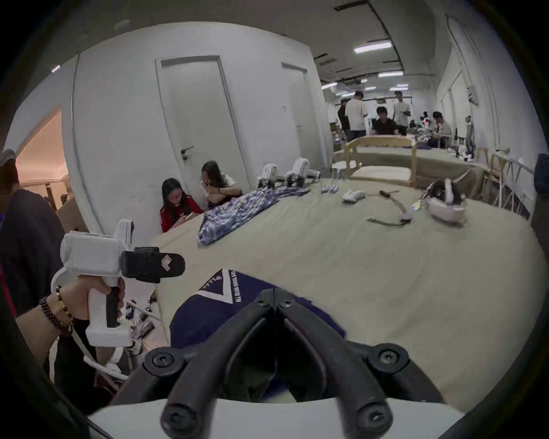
Taking point [180, 206] as the closer one, how much farther is point [243, 159]? Give it in feet. Reply in plain English.
The difference in camera distance, point [243, 159] minus point [180, 206], is 2.1 feet.
If you measured from the camera, would point [296, 115] or point [242, 142] be closer? Reply in plain English.
In the depth comparison of point [296, 115] and point [242, 142], the closer one is point [242, 142].
How far off is point [235, 174] from whoever took this picture? Give it in feet. Reply in plain English.
Point [235, 174] sits 6.9 feet from the camera.
Estimate the distance between the camera and point [388, 283]. Give it in feet. Reply in plain English.
The camera sees point [388, 283] at a depth of 1.0 feet.
If I drew a straight line from point [242, 142] to point [264, 161], how long would it be? Give it in feet. Reply in plain English.
From point [242, 142] to point [264, 161] it is 1.5 feet.
